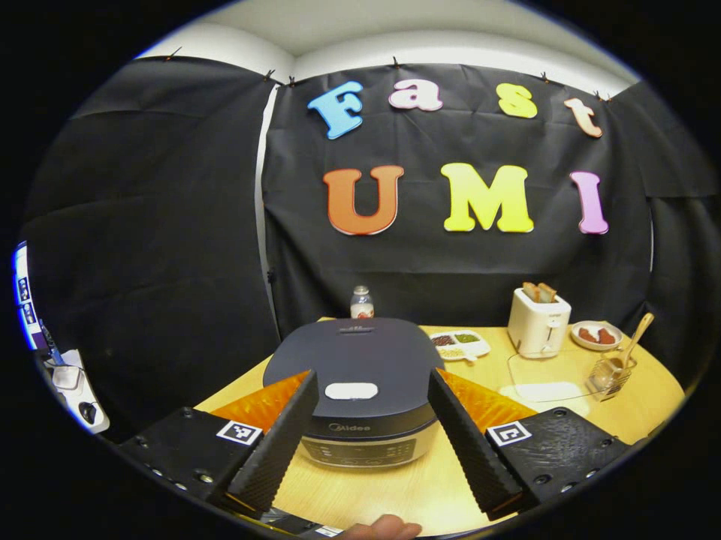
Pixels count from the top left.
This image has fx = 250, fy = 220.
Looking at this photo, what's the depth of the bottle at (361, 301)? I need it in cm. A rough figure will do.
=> 59cm
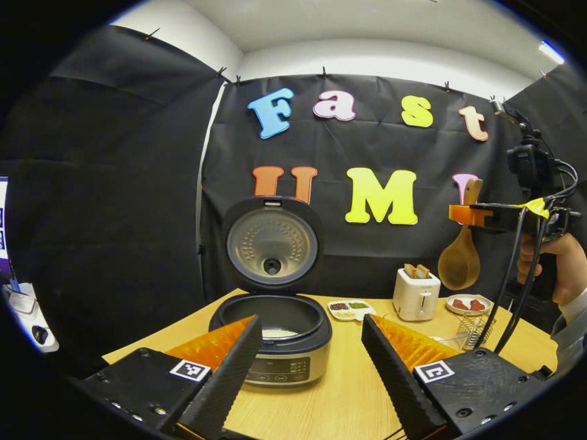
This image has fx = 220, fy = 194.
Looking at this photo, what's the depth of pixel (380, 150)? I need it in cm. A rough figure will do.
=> 87cm
